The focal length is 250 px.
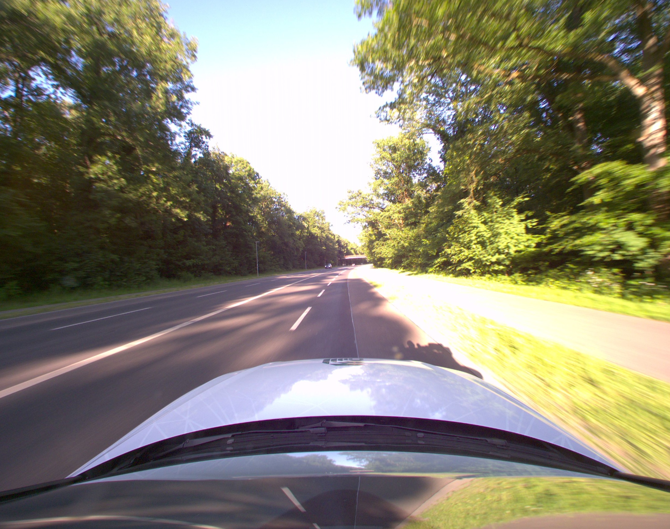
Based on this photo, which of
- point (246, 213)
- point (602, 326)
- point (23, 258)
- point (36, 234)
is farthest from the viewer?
point (246, 213)

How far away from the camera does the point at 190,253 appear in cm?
2708

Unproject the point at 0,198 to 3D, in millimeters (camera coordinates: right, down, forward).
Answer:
(-16048, -3017, 11866)

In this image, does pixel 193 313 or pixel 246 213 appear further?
pixel 246 213

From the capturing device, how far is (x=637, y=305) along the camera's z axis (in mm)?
6849

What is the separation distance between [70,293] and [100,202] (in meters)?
5.55

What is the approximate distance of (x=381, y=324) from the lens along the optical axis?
6376 mm

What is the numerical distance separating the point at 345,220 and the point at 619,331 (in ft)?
139

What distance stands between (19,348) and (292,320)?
5.22m

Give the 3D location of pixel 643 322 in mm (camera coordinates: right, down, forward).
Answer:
(6626, 1282, 5462)

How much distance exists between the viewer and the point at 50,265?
47.8 ft

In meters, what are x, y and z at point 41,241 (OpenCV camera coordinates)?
(-17.77, -1.26, 14.93)

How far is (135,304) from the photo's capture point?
408 inches

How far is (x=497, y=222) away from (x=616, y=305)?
24.1 feet

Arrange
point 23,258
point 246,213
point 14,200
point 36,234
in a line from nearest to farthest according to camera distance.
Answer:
1. point 14,200
2. point 23,258
3. point 36,234
4. point 246,213

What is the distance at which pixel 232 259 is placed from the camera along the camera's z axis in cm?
3294

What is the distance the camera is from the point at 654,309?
20.5 feet

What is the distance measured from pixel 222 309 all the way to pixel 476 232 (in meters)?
14.1

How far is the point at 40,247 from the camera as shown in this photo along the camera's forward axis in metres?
14.7

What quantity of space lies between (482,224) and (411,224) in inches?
864

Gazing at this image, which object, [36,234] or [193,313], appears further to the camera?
[36,234]

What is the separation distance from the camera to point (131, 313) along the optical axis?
8318 millimetres

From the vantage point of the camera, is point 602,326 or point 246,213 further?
point 246,213
